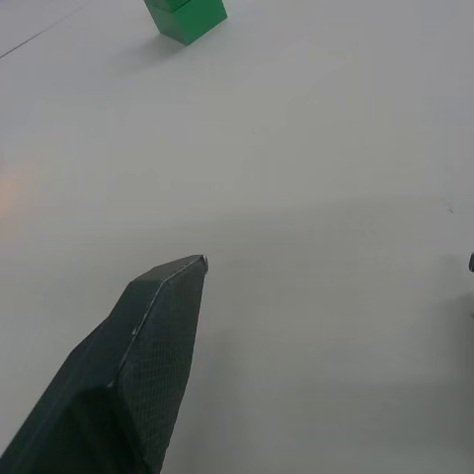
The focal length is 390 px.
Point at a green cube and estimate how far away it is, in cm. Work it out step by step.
Location: (185, 24)
Edges: (155, 22), (219, 22)
Span in the image = 219 - 155 = 64 px
Real span ~ 3.8 cm
Depth = focal length * real span / span in the image = 390 * 3.8 / 64 = 23.2 cm
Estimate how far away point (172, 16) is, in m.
0.208
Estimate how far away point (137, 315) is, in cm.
6.5
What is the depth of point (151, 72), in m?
0.214
